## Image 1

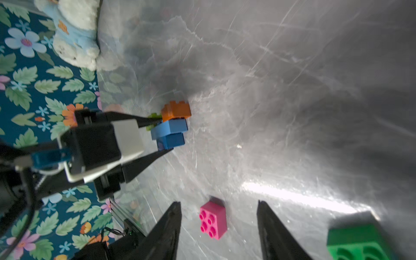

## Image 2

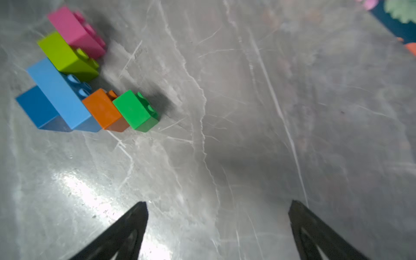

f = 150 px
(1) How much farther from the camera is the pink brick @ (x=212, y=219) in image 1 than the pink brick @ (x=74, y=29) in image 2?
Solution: 51 mm
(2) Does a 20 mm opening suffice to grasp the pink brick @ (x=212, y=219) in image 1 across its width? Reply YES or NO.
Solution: NO
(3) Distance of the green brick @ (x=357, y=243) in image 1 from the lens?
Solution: 99 mm
